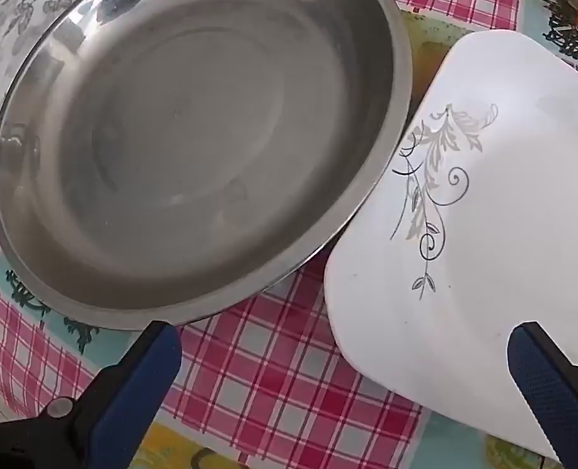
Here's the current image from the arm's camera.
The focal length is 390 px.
closer to camera: the spot at (102, 111) or the spot at (220, 291)? -> The spot at (220, 291)
Relative to the camera, is the square white plate at (525, 235) nearer than the steel dish at (193, 121)? (yes/no) -> Yes
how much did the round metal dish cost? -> can't tell from the photo
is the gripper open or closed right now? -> it's open
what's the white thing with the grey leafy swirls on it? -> it's a white dish with rounded corners, like a plate or shallow bowl.
